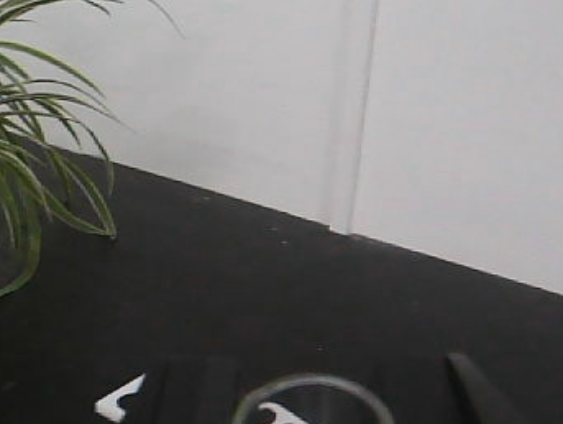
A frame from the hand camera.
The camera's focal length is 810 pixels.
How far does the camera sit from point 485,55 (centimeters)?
89.6 centimeters.
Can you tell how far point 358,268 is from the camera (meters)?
Looks like 0.949 meters.
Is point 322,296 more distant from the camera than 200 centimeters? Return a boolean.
false
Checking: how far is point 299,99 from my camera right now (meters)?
Maybe 1.027 meters.
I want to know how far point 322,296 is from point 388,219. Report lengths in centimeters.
Best guess: 18.5 centimeters.
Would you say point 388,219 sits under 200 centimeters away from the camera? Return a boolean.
true
